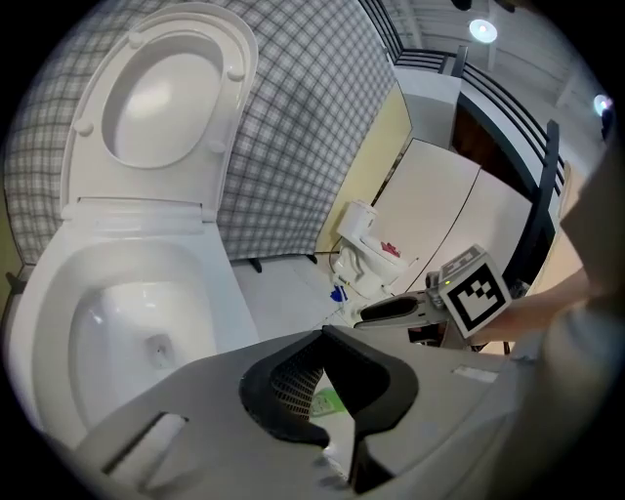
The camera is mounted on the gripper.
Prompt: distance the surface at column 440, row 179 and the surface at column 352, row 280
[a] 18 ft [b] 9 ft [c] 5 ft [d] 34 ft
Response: c

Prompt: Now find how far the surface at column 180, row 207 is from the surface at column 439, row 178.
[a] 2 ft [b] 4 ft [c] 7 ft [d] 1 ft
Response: c

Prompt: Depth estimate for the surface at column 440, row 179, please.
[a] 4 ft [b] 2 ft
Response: a

